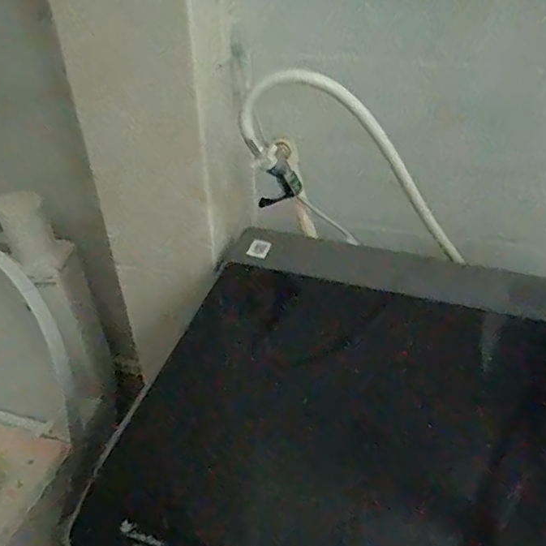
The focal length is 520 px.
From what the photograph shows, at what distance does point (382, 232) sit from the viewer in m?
1.027

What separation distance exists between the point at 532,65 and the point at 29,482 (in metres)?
1.154

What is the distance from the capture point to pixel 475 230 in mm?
912

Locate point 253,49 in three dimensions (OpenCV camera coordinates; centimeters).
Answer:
(-2.9, -33.0, 77.8)

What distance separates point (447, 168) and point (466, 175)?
1.37 inches

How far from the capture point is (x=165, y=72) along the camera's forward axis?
68.7cm

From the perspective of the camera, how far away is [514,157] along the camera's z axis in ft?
2.807

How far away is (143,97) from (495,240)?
0.619m

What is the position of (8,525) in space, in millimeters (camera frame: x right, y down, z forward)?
(-486, 464, 961)

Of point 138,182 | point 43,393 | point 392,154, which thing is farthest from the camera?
point 43,393

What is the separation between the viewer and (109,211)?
0.827m

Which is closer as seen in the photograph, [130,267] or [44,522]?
[130,267]

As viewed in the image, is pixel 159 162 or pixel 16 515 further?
pixel 16 515

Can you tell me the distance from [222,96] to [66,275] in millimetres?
562

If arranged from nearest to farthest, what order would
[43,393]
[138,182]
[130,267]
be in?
[138,182], [130,267], [43,393]

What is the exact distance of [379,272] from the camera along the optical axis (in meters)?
0.820

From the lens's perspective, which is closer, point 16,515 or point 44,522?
point 16,515

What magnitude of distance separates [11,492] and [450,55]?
111.1cm

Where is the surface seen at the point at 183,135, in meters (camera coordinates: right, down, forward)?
(-0.122, -0.187, 0.718)

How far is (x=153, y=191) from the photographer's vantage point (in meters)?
0.790

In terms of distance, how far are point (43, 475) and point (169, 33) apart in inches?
33.91

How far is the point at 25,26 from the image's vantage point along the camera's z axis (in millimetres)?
1053

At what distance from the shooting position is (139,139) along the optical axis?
2.482 ft
